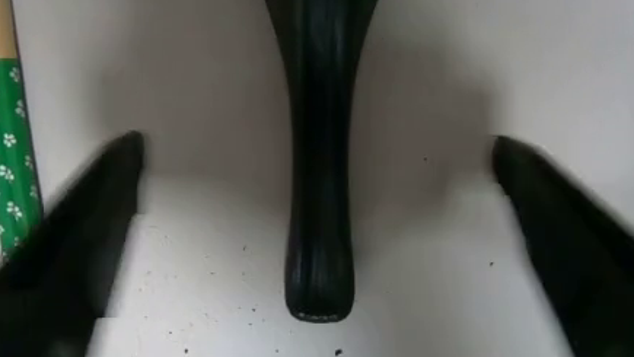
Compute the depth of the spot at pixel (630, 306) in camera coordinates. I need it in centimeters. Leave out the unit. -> 8.2
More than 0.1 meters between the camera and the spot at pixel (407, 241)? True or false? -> True.
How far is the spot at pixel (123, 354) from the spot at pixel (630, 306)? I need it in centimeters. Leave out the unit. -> 15.7
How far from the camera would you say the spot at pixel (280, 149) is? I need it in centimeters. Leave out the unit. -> 15.3
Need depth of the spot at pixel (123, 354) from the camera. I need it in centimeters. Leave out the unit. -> 17.2
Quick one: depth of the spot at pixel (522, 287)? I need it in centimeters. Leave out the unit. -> 16.6
